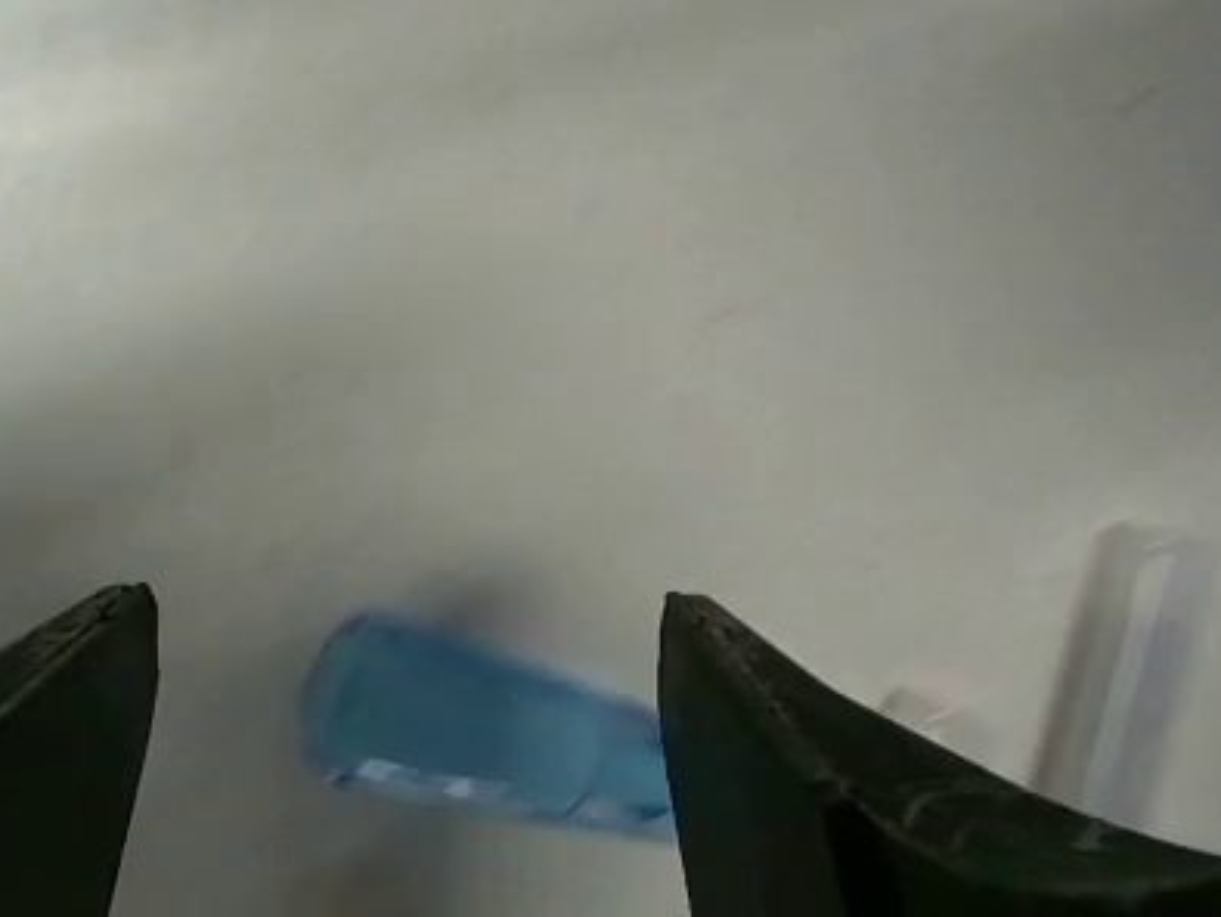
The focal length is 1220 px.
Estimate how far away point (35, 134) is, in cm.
17.1
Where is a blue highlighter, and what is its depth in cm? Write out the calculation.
Position in the image: (416, 717)
Endpoints: (478, 808), (512, 660)
Apparent size = √((512 − 478)² + (808 − 660)²) = 152 px
Actual size ≈ 2.5 cm
Distance from the camera = focal length × actual size / apparent size = 1220 × 2.5 / 152 = 20.1 cm
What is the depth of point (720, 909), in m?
0.114
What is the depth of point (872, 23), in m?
0.220
